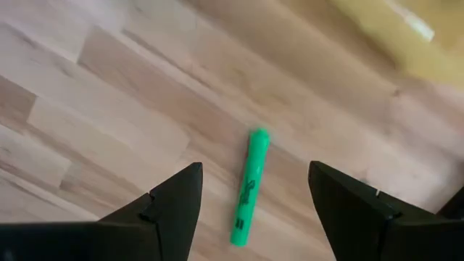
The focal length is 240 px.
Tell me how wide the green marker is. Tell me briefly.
I'd estimate 1.8 centimeters.
